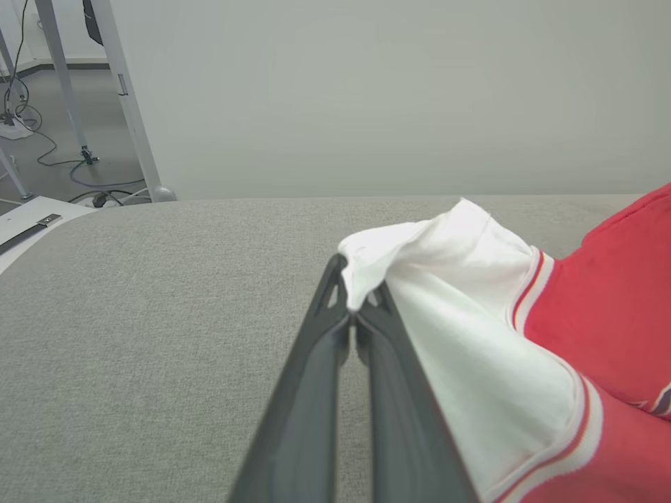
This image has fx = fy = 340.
measured depth of pixel <213, 112> (millimeters) = 568
lens-to-pixel <91, 79> distance (millimeters) = 2059
pixel <483, 86> depth value (millimeters) = 571
camera-to-pixel <493, 61> distance (millimeters) = 549
pixel <203, 264> camera distance (millimeters) = 306
camera range to pixel <405, 38> (millimeters) = 525
camera-to-pixel <279, 304> distance (millimeters) = 271
